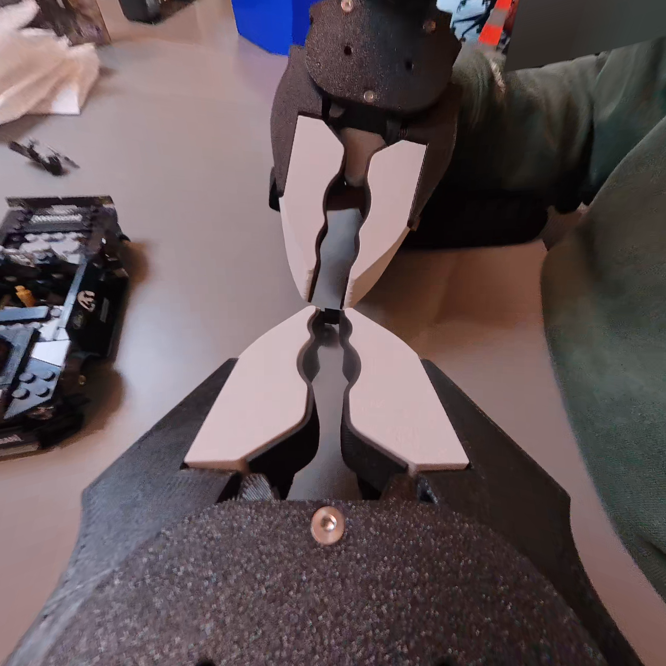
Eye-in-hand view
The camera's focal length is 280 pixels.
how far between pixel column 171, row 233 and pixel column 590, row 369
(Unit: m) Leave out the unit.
0.321
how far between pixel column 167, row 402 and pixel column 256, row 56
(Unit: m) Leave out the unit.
0.580
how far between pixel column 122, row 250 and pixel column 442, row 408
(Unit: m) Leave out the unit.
0.254
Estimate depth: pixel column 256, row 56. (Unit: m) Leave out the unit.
0.461
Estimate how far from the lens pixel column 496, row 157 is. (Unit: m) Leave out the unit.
0.257
